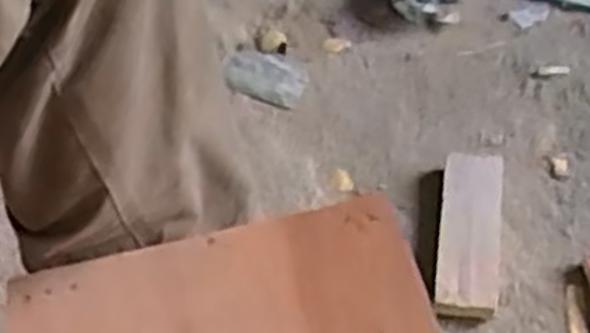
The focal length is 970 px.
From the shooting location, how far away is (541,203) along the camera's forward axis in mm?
841

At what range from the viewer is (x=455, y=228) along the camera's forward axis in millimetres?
802

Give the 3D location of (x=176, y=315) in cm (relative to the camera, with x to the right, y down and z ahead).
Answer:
(-6.3, 7.9, 51.0)

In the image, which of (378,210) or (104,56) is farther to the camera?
(378,210)

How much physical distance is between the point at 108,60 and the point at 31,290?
0.156 meters

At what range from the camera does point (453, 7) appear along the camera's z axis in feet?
3.242

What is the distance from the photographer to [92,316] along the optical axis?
52.2 centimetres

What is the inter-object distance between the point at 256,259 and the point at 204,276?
0.030 meters

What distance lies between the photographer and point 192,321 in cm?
50.6

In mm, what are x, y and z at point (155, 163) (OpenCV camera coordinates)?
(-74, -2, 516)

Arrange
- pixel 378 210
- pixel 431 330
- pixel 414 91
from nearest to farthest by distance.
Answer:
pixel 431 330 → pixel 378 210 → pixel 414 91

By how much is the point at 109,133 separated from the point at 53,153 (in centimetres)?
2.9

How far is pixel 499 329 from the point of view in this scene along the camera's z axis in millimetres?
768

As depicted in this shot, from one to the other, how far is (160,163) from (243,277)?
77 mm

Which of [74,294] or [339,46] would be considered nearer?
[74,294]

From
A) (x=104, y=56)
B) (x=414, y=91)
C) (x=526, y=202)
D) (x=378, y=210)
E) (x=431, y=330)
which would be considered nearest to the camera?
(x=104, y=56)

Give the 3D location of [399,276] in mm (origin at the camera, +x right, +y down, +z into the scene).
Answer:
(57, 60, 525)

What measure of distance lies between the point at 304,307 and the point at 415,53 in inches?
19.91

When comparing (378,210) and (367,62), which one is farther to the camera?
(367,62)

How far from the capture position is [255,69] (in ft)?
3.113

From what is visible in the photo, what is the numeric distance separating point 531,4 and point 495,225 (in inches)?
12.64

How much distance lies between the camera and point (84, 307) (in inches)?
20.78

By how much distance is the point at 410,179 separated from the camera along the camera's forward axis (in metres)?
0.863
